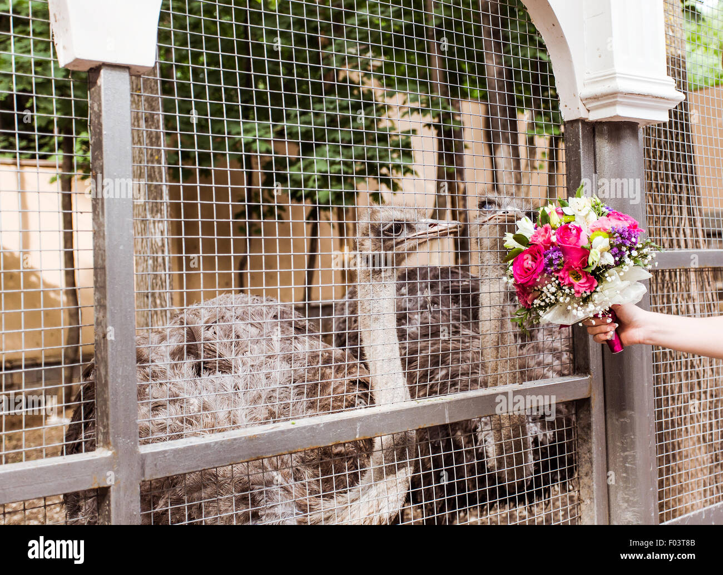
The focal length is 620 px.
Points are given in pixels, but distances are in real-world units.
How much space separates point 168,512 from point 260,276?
9177 millimetres

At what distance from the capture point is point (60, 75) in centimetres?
559

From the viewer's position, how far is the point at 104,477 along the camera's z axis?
1.96 metres

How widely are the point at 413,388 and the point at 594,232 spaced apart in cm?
176

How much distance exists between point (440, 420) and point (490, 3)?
2.19 m

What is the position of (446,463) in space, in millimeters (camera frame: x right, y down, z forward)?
(524, 1088, 3863)

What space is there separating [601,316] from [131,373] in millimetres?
1734

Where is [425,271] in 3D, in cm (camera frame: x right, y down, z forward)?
(54, -13, 528)

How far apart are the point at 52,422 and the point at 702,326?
6.26 meters

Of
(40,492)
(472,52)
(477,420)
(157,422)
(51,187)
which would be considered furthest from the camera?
(51,187)

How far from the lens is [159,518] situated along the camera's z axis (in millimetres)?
2709

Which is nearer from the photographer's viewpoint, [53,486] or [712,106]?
[53,486]

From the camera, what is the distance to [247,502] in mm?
2812

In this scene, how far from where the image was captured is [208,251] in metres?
11.0

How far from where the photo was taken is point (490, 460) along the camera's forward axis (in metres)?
3.78

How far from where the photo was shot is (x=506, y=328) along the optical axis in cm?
425

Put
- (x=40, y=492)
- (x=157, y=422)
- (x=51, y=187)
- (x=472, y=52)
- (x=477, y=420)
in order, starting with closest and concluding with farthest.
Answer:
(x=40, y=492), (x=157, y=422), (x=477, y=420), (x=472, y=52), (x=51, y=187)

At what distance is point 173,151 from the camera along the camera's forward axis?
24.5ft

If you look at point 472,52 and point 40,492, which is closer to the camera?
point 40,492

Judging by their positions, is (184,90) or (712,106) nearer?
(712,106)

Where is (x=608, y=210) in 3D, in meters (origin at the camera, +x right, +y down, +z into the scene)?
(0.99, -0.31, 2.51)

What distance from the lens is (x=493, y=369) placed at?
166 inches
